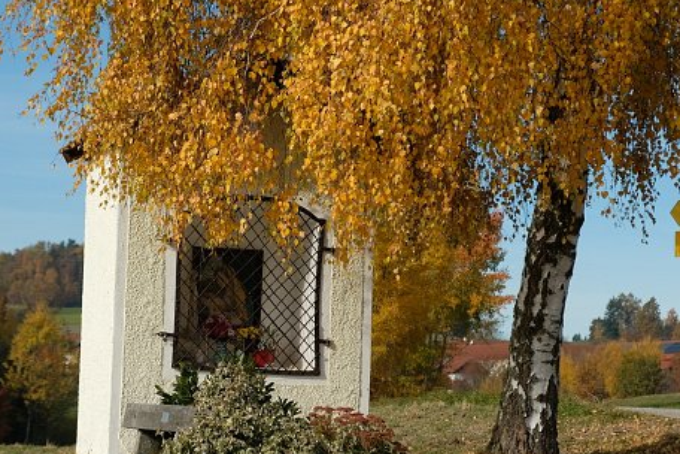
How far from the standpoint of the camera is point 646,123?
49.5 feet

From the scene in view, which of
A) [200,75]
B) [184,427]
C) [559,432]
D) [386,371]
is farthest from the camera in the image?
[386,371]

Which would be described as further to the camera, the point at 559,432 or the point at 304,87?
the point at 559,432

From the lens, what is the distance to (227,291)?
43.4ft

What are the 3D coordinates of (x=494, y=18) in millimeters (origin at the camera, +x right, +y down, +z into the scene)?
(1440, -1941, 11490)

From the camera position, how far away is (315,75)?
1122cm

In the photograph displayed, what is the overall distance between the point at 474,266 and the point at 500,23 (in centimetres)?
2013

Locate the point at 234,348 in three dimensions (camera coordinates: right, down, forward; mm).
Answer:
(-1104, 1276, 12884)

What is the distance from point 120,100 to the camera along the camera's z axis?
1250 cm

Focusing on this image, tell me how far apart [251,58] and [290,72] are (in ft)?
1.55

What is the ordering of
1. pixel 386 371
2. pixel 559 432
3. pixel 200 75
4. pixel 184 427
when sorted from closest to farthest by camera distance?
pixel 184 427, pixel 200 75, pixel 559 432, pixel 386 371

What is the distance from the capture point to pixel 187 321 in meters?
12.8

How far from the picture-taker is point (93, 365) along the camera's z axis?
13.1 m

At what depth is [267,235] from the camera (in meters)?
13.4

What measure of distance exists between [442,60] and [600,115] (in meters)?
1.66

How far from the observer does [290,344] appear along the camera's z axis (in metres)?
13.1

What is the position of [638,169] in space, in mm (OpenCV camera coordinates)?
(3811, -732, 15689)

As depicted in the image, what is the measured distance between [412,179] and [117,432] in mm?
3934

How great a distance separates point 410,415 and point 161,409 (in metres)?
10.6

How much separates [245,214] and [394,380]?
2209 centimetres

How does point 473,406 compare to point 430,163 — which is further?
point 473,406

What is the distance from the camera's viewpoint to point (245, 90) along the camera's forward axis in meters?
12.9

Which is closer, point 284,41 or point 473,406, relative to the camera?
point 284,41
